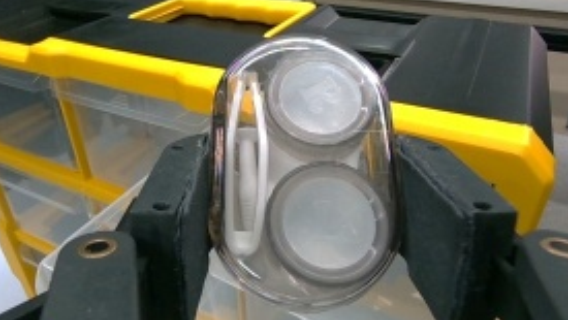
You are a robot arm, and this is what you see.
Prompt: Range to point column 507, row 106? A rough figure will do. Say it as you would aloud.
Response: Seven inches.

Prompt: What's the range from the camera to point column 91, row 281? A rough figure will do. Say it as you would aloud.
Response: Two inches.

Prompt: Nearer to camera: point column 341, row 209, or point column 494, row 60?
Response: Point column 341, row 209.

Prompt: Point column 507, row 106 to point column 60, row 300, how far? A rough figure will do. Say it as you would aloud.
Response: Seven inches.

